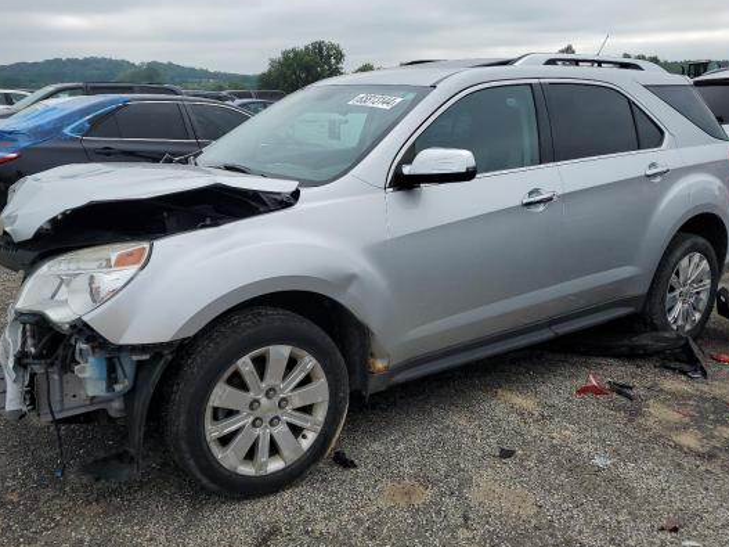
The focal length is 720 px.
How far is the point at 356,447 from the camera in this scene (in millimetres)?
3430

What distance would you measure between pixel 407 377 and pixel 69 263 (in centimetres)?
156

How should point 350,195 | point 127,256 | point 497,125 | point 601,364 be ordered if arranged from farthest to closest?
point 601,364 > point 497,125 > point 350,195 > point 127,256

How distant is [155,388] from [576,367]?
2.69 metres

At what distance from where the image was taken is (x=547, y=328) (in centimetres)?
396

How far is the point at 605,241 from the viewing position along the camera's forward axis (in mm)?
4051

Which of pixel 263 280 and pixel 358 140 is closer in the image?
pixel 263 280

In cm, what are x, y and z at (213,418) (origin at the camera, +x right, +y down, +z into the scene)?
(-59, 57, 282)

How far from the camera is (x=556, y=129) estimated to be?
3.93 metres

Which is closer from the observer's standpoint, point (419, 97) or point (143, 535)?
point (143, 535)

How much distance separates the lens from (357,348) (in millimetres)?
3237

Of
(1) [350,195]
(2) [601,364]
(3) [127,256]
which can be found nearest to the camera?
(3) [127,256]

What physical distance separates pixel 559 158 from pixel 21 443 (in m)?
3.08

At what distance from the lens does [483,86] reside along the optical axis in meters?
3.69

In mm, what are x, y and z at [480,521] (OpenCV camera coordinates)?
(458, 976, 2834)

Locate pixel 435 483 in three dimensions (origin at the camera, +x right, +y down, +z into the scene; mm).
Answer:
(305, 907, 3103)

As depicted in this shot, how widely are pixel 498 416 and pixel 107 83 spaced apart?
11.6 metres

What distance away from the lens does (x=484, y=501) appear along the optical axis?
2966 mm

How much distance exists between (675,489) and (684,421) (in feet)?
2.50

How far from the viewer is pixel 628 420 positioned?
3722mm

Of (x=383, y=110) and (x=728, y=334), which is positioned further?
(x=728, y=334)

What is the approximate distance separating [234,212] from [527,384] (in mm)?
2094

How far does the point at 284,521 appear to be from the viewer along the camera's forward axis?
285 centimetres
